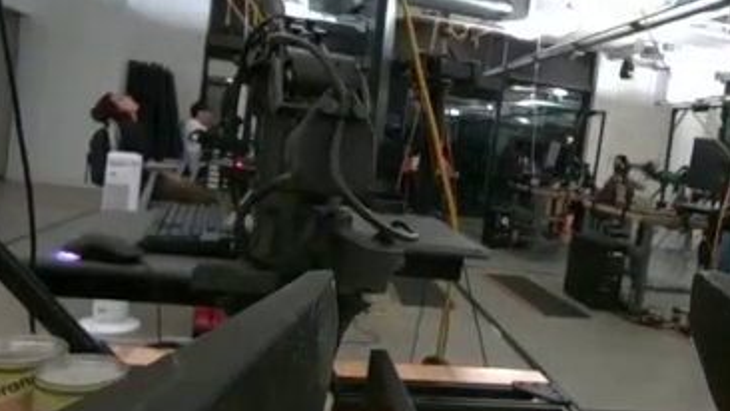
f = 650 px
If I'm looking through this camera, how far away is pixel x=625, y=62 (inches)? 200 inches
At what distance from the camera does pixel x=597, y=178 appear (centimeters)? 519 centimeters
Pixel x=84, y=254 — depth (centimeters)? 105 centimeters
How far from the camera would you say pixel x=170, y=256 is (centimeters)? 114 centimeters
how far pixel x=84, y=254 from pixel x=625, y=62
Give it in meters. 4.93 meters
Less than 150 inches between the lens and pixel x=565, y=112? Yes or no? no
